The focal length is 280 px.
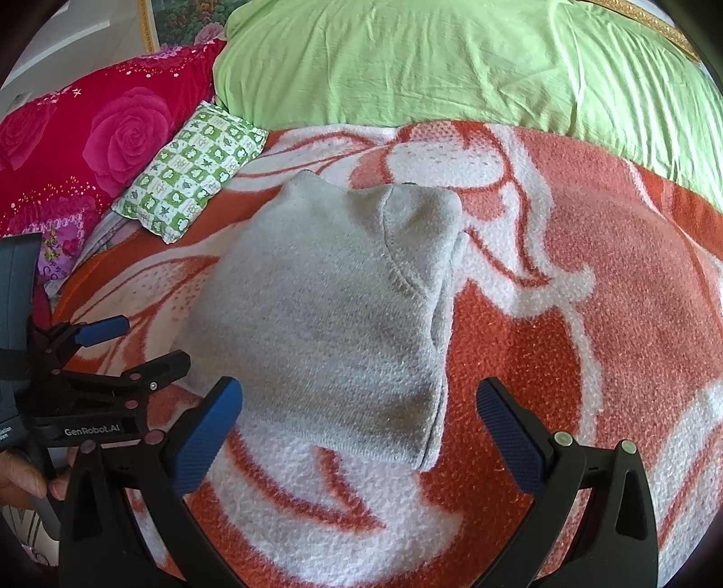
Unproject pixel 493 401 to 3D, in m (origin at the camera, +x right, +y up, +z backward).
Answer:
(0.051, -0.039, -0.092)

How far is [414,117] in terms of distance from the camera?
395 millimetres

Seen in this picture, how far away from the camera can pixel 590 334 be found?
6.64 inches

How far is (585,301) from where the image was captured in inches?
7.50

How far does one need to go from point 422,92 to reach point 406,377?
0.434 meters

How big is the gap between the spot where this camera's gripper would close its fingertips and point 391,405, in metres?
0.027

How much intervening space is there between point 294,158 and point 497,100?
380 millimetres

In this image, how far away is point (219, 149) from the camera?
0.475 meters

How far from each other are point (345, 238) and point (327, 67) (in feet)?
1.271

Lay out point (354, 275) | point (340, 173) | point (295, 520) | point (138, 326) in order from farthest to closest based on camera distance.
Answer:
point (340, 173), point (138, 326), point (354, 275), point (295, 520)

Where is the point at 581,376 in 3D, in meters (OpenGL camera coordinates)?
(0.162, -0.056, -0.149)

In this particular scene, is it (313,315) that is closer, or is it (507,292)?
(313,315)

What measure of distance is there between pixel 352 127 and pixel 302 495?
21.21 inches

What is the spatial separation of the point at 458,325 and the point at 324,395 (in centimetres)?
12.1

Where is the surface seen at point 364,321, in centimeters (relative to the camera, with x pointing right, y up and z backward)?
(0.4, -1.3, -16.9)

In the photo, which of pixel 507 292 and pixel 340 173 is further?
pixel 340 173

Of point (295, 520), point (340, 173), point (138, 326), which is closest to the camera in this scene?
point (295, 520)

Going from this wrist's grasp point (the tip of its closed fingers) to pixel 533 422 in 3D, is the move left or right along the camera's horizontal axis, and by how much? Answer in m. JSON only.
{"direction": "right", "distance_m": 0.056}

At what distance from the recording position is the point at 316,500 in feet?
0.444

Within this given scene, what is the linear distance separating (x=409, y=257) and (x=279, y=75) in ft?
1.610

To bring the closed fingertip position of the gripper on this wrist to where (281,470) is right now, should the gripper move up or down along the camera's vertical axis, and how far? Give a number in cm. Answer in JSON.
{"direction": "down", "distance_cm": 7.3}

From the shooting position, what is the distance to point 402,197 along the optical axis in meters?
0.263

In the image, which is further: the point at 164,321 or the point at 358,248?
the point at 164,321

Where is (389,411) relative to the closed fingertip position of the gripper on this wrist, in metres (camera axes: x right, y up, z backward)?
(0.015, -0.022, -0.009)

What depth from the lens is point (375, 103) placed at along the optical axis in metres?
0.400

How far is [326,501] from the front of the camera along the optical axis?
0.135m

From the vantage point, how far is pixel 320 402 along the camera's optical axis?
0.148m
